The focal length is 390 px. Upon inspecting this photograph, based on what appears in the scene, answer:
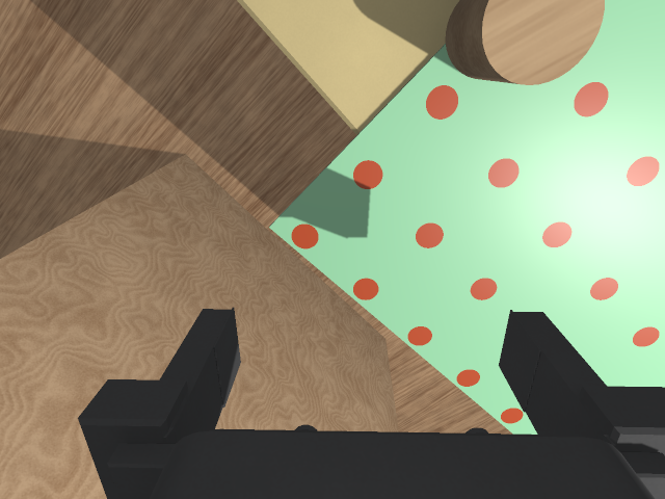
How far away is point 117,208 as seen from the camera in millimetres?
553

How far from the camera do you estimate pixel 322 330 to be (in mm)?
782

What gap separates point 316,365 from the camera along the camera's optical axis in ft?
2.242

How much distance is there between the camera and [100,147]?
32.14 inches

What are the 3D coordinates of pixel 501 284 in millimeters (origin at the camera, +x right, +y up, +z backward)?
(89, -18, -203)

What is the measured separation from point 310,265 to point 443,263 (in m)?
0.733

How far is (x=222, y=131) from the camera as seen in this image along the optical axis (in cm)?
79.4

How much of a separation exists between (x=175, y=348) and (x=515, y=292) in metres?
0.405

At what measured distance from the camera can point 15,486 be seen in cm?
28.3

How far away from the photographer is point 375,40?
0.158 m

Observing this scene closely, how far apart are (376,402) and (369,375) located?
6.2 centimetres

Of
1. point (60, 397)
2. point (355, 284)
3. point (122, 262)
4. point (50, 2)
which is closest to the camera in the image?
point (355, 284)

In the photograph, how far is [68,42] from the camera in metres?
0.732

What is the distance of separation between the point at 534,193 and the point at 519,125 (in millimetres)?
34

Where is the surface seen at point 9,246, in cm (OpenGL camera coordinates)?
(-77.4, 0.6, -92.8)

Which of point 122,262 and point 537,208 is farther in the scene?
point 122,262

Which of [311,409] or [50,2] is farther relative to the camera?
[50,2]

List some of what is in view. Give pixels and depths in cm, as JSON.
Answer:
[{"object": "cylinder", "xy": [522, 37], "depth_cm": 11.4}]
